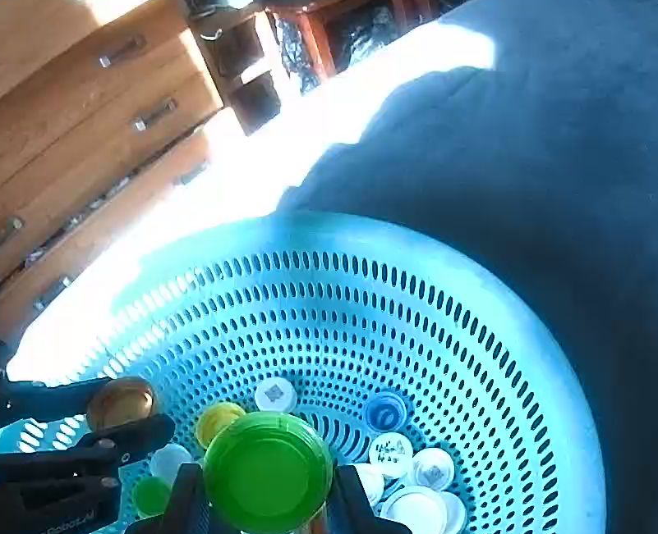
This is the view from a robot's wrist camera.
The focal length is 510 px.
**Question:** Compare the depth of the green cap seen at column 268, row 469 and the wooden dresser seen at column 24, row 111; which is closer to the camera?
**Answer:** The green cap.

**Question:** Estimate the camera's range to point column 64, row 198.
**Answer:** 97.2 cm.

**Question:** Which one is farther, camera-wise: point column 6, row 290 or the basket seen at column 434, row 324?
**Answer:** Point column 6, row 290.

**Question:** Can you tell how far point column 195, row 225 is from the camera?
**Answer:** 49.7 cm.

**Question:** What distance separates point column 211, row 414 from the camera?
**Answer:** 33.5 cm.

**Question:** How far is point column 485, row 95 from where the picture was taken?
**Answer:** 55.9 cm.

